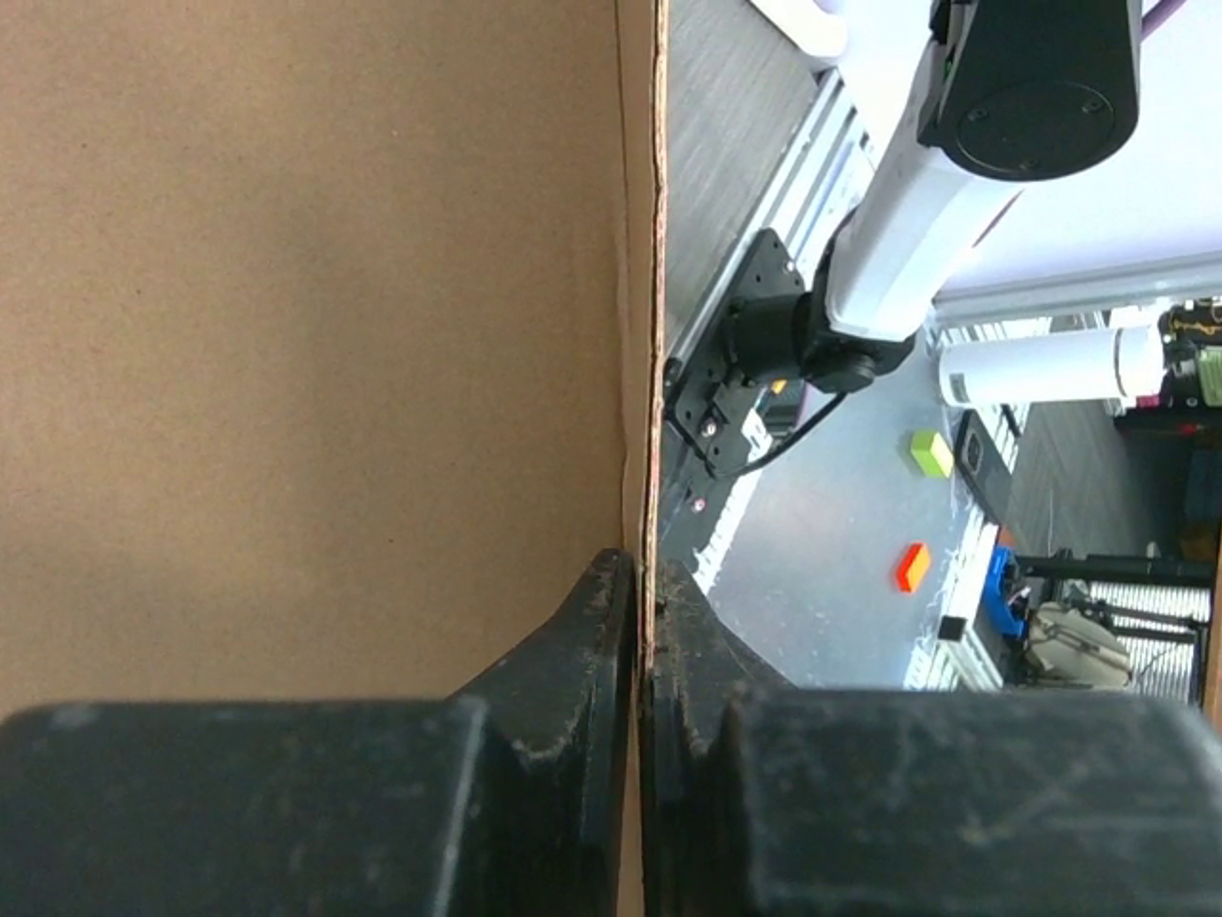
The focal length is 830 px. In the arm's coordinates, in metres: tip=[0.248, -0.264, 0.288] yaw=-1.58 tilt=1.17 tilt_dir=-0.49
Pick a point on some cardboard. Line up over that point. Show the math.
Cardboard: at (100, 539)
Spot straight below the gripper: (155, 544)
Error right in the image: about -0.020 m
Error up in the image: about 0.002 m
Image right, in the arm's axes = (cos(yaw), sin(yaw)) = (cos(-1.58), sin(-1.58)) = (-0.009, -1.000)
Image up, in the arm's axes = (-sin(yaw), cos(yaw)) = (1.000, -0.009)
Move = error right * image right + error up * image up = -0.020 * (-0.009, -1.000) + 0.002 * (1.000, -0.009) = (0.002, 0.020) m
New position = tip + move = (0.248, -0.264) + (0.002, 0.020) = (0.250, -0.244) m
Distance to move = sqrt(0.002^2 + 0.020^2) = 0.02010 m
Lined up already (within 0.02 m)? 0.02010 >= 0.02, so no
